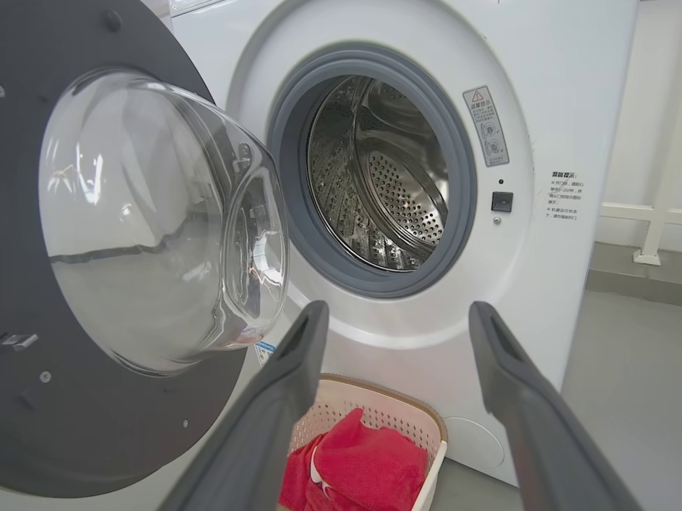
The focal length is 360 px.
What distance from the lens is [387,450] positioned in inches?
19.74

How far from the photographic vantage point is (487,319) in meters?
0.091

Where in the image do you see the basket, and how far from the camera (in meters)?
(432, 428), 0.511 meters

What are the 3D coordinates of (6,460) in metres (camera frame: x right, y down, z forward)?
(-0.208, 0.128, 0.229)

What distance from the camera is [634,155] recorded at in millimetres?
1000

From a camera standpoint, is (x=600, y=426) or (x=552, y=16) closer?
(x=552, y=16)

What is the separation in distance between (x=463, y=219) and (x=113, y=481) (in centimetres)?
41.3

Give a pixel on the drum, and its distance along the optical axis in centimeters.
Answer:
[388, 176], 86.6 centimeters

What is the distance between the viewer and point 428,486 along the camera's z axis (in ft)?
1.292

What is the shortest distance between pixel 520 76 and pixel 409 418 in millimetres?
487

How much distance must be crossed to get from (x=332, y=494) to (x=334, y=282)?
0.307 meters

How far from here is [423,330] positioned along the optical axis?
0.506 meters

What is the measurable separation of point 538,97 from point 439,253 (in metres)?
0.202

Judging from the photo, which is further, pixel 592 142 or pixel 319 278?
pixel 319 278

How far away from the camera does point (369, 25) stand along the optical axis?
40.7 cm

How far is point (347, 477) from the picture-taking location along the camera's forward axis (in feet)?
1.508

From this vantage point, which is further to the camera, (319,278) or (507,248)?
(319,278)

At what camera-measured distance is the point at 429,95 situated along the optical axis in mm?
391

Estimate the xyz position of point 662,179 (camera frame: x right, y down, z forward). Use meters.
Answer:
(0.925, -0.226, 0.924)
